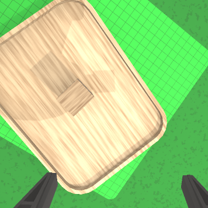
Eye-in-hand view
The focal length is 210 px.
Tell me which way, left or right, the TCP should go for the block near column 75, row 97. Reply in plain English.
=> The block near column 75, row 97 lies to the gripper's left.
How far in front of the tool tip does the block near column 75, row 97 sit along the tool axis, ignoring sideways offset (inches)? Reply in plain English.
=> Along where the gripper points, the separation between its tips and the block near column 75, row 97 is 5.7 in.
